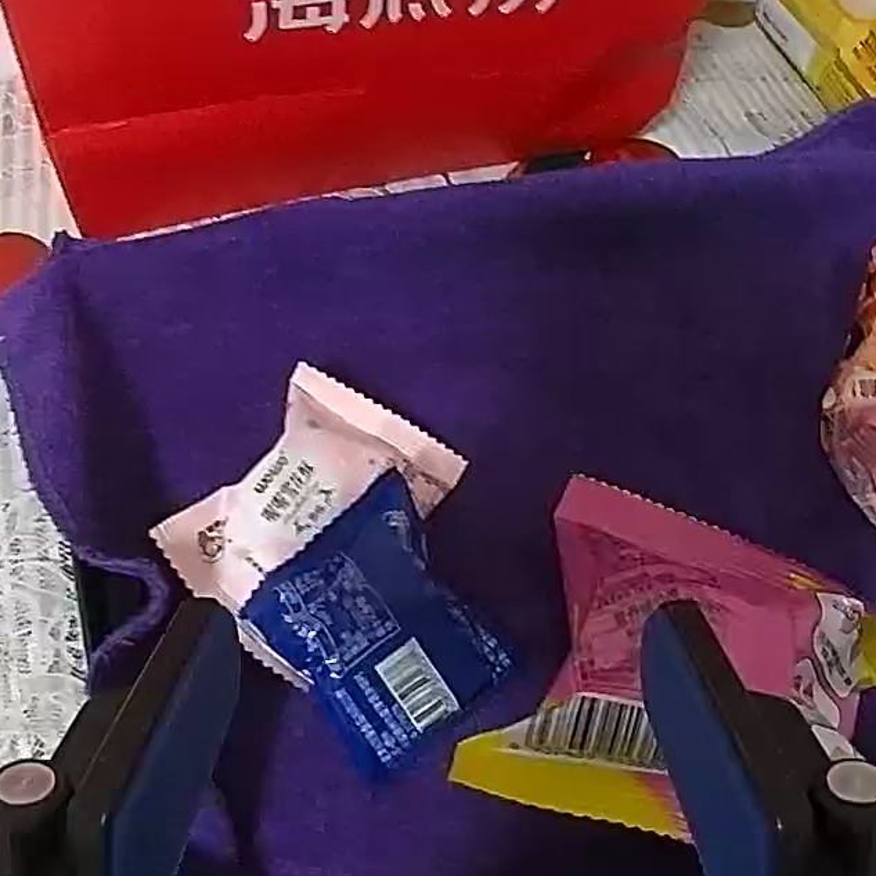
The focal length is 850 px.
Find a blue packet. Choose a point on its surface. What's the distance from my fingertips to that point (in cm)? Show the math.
Where the fingertips would meet: pixel (439, 622), depth ≈ 13.1 cm
Blue packet: pixel (388, 652), depth ≈ 19.4 cm
Forward = object depth − fingertip depth = 19.4 − 13.1 = 6.3 cm
Right of the fingertips ≈ -1.2 cm
Down from the fingertips ≈ 2.5 cm
Total distance = √(forward² + right² + down²) = √(6.3² + (-1.2)² + 2.5²) = 6.9 cm
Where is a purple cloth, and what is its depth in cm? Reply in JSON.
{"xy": [642, 328], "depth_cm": 27.2}
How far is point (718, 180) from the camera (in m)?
0.27
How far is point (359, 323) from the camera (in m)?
0.25
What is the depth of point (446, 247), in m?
0.26
